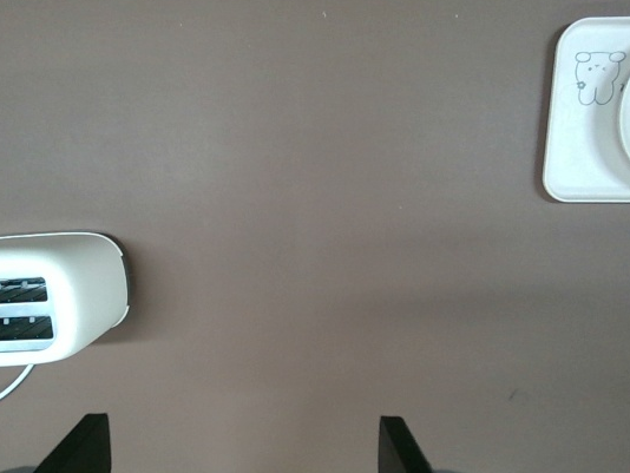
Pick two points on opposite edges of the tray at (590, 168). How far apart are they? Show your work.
Physical size ≈ 22.3 cm
Edge pixels: (594, 18), (594, 201)
Size in the image = 201 − 18 = 183 px
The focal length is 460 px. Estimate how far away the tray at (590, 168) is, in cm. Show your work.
Depth = focal length × physical size / size in the image = 460 × 22.3 / 183 = 56.1 cm
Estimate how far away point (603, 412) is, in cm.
64.7
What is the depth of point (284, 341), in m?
0.65
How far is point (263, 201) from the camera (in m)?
0.61
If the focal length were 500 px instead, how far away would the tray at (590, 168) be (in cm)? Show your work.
Depth = focal length × physical size / size in the image = 500 × 22.3 / 183 = 60.9 cm
